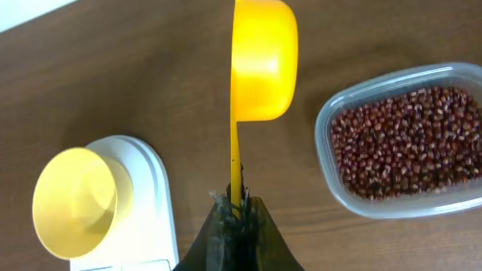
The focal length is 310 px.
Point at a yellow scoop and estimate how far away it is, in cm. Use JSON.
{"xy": [264, 33], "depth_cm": 11.0}
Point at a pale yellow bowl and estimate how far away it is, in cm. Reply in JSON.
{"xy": [81, 200], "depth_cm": 39.3}
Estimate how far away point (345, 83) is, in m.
0.364
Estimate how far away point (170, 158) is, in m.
0.414
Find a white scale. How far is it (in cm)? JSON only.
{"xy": [137, 248], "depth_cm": 37.6}
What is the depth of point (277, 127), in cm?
37.8
